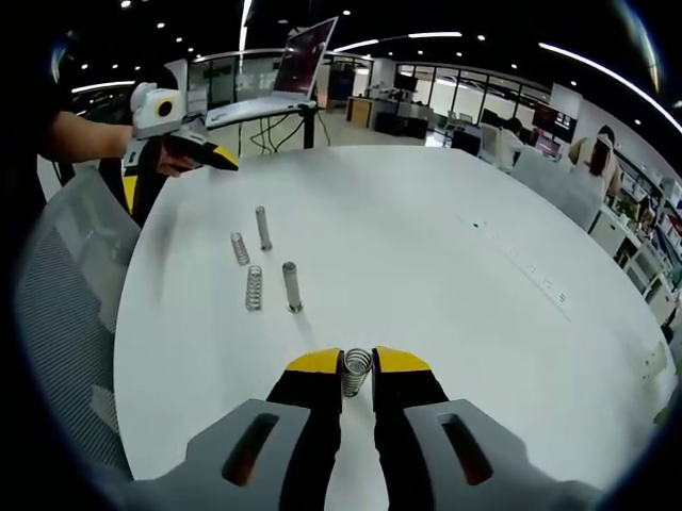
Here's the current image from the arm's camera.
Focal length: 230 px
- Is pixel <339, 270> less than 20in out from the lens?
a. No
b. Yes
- b. Yes
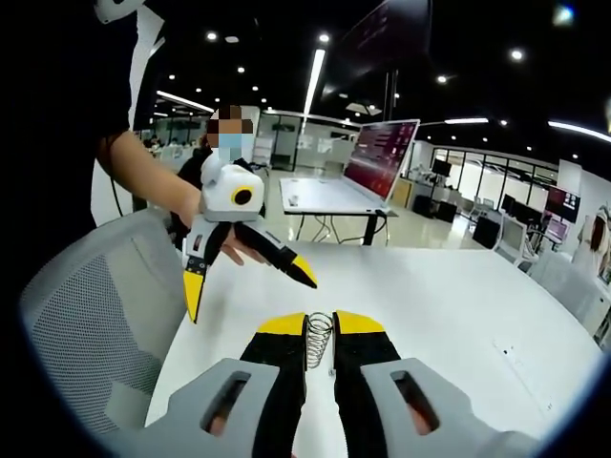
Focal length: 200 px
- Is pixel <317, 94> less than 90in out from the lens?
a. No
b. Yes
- a. No
